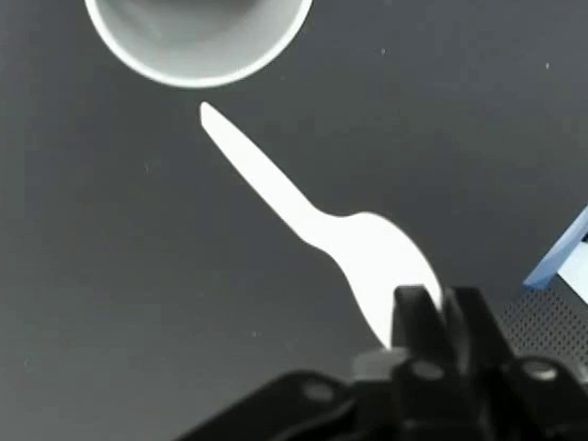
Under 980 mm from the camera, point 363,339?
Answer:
yes
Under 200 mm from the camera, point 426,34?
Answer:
no
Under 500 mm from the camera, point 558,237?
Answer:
no
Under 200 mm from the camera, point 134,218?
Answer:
no
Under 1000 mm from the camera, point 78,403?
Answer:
yes
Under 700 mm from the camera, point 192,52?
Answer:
yes
